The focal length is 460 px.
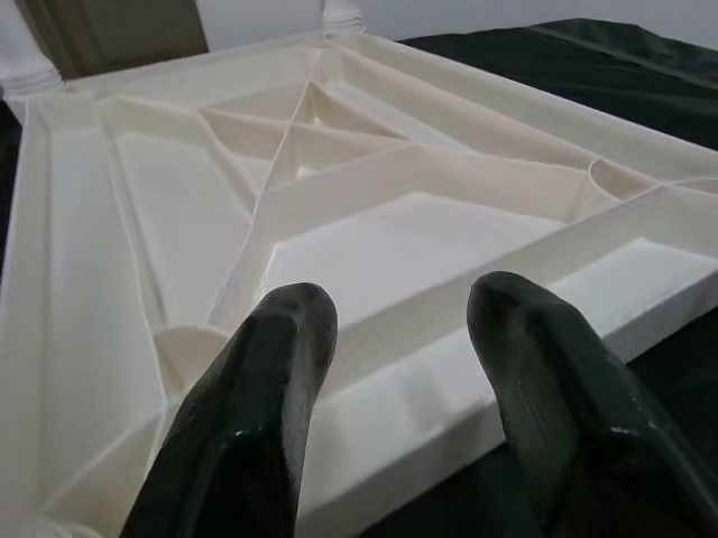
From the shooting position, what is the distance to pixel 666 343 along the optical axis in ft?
0.543

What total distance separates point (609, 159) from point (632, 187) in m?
0.019

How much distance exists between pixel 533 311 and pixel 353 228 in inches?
6.09

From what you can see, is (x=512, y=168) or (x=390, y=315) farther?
(x=512, y=168)

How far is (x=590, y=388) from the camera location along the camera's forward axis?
6.0 centimetres

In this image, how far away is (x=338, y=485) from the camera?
4.57 inches

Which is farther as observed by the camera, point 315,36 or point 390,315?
point 315,36

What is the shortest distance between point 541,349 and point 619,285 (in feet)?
0.394

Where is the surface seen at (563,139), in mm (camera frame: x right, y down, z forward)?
(99, -64, 224)

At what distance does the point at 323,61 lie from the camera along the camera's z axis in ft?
1.277

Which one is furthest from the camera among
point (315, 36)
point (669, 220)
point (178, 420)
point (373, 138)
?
point (315, 36)

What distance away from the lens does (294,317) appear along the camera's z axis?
0.254 ft

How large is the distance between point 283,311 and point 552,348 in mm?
44

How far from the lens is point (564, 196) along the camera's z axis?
0.212 meters

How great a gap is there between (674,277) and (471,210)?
3.75 inches

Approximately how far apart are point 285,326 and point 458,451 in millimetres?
82

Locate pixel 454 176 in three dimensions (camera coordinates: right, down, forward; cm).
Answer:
(4.8, -4.8, 24.0)

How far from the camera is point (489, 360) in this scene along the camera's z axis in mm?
91

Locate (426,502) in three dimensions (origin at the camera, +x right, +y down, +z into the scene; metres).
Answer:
(0.018, 0.067, 0.129)

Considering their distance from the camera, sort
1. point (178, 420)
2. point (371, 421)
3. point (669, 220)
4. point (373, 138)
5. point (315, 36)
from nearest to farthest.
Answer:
point (178, 420) < point (371, 421) < point (669, 220) < point (373, 138) < point (315, 36)

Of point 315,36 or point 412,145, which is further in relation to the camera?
point 315,36

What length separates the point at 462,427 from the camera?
0.421 feet

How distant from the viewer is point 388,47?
36.5 centimetres
